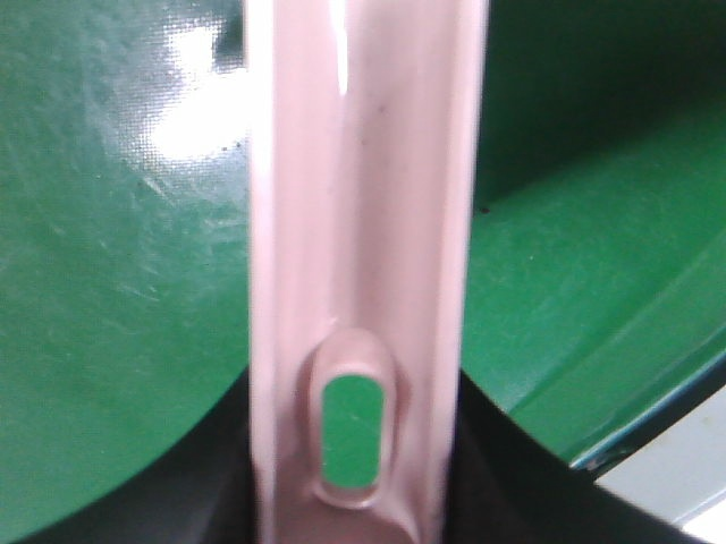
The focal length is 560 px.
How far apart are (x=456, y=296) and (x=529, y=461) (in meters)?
0.04

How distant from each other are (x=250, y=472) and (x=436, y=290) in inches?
1.80

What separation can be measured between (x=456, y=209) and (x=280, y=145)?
3.5cm

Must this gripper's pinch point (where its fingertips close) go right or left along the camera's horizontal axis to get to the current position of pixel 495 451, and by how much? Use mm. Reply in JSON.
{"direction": "right", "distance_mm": 20}

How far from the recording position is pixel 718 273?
0.18m

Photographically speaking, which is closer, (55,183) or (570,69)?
(570,69)

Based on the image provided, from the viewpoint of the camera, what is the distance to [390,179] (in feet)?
0.37

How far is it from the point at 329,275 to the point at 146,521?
0.200ft

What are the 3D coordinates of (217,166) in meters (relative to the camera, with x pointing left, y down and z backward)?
(0.039, -0.025, -0.169)

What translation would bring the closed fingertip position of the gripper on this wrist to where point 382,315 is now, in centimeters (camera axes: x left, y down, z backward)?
(-0.7, -1.7, 0.9)

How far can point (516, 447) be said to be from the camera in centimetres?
8.0

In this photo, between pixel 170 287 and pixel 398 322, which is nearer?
pixel 398 322

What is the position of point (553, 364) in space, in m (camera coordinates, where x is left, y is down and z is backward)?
(-0.075, 0.041, -0.202)

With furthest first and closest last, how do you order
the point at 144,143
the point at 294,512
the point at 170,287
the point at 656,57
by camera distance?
the point at 170,287 → the point at 144,143 → the point at 656,57 → the point at 294,512

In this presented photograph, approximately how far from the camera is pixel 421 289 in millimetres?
106

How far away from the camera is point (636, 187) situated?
165 mm

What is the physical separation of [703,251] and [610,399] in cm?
6.8

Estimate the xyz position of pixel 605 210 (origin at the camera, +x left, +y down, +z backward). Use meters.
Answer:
(-0.078, -0.012, -0.169)

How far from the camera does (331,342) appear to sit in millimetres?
114

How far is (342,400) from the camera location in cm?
20.8

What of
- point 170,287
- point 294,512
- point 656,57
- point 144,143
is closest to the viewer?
point 294,512

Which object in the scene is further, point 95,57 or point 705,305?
point 705,305

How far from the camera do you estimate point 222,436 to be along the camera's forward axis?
81 mm

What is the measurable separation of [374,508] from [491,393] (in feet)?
0.46

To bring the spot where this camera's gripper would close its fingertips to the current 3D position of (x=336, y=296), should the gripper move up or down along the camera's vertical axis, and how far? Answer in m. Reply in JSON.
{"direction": "up", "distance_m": 0.020}

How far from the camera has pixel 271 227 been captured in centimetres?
11.2

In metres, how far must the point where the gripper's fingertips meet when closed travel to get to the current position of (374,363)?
0.02
